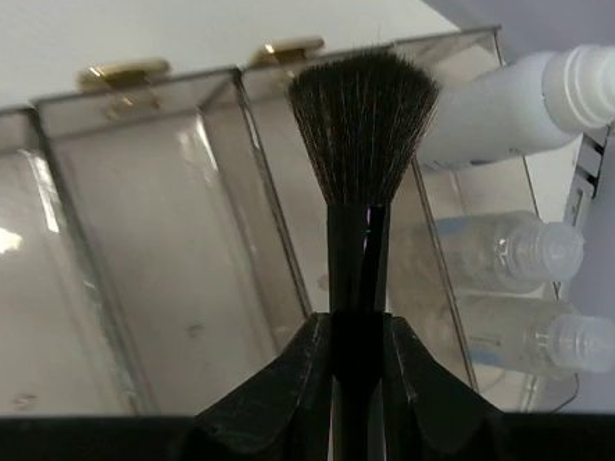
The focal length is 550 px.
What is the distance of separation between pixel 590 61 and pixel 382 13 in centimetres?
17.1

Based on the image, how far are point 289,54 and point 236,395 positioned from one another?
8.05 inches

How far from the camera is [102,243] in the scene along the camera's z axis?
0.879 feet

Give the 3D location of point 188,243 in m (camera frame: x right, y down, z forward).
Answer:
(-0.060, 0.007, 0.285)

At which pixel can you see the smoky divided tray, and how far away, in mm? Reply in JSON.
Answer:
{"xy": [125, 96], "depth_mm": 234}

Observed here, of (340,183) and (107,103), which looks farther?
(107,103)

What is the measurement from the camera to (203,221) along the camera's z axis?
289 mm

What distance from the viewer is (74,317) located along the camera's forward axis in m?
0.261

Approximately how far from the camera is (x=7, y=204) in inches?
9.96

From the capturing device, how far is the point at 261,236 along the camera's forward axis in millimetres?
298

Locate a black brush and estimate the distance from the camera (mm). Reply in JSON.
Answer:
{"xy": [363, 124], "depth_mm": 127}

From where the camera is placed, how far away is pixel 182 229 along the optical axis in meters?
0.284

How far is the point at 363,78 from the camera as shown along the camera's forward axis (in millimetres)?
129

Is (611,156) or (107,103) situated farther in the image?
(611,156)

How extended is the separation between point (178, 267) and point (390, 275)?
0.415 ft

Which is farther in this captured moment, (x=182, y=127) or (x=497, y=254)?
(x=182, y=127)

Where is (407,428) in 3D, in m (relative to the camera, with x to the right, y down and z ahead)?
(0.013, 0.026, 0.071)

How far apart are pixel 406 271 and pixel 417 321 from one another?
32 millimetres

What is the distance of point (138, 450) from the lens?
33 millimetres
